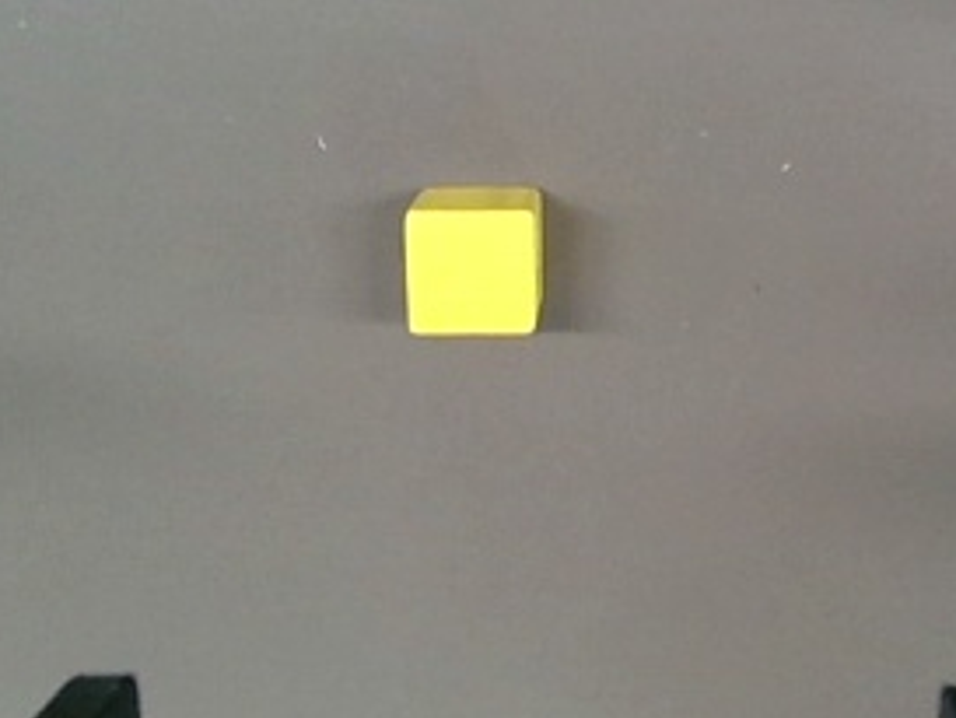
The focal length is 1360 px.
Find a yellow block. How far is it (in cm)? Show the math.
Pixel: (474, 236)
Edge pixels: (407, 260), (541, 260)
Span in the image = 541 − 407 = 134 px
Real span ≈ 5.1 cm
Distance = focal length × real span ÷ span in the image = 1360 × 5.1 ÷ 134 = 51.8 cm
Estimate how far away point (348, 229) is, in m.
0.569
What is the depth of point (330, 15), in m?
0.549
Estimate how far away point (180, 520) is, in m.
0.599
